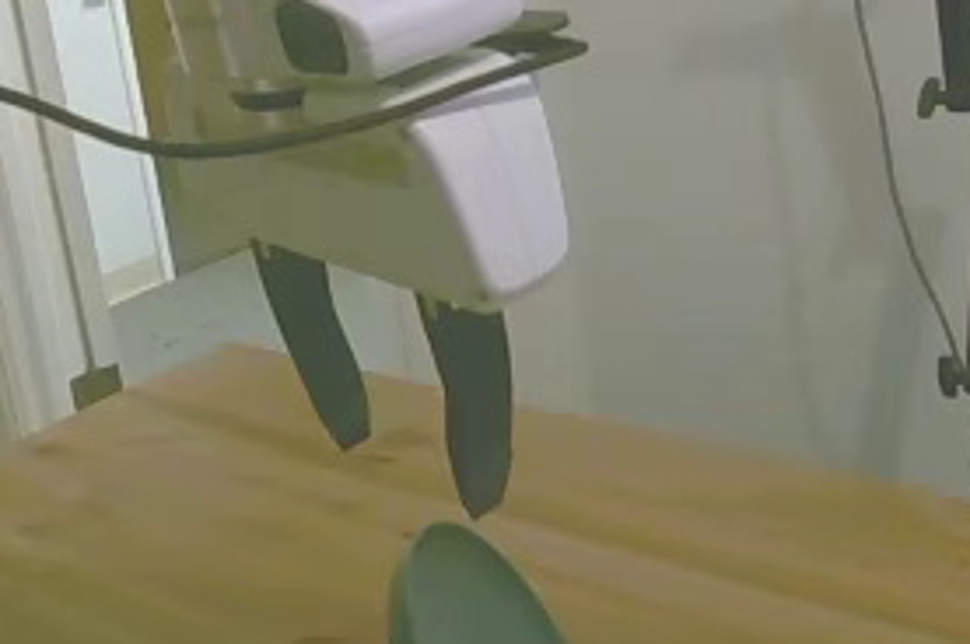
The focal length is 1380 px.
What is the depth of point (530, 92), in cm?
42.3
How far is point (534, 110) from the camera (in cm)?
42.3
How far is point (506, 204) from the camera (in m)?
0.416
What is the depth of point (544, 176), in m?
0.425
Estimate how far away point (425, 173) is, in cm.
40.9
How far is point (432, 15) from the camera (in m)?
0.406
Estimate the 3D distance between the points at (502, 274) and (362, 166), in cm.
6.6
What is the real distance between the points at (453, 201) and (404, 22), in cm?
5.4
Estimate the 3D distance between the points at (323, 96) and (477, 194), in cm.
6.0
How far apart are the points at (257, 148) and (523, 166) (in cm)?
12.6
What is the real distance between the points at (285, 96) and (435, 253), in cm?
7.6
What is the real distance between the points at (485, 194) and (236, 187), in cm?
15.0
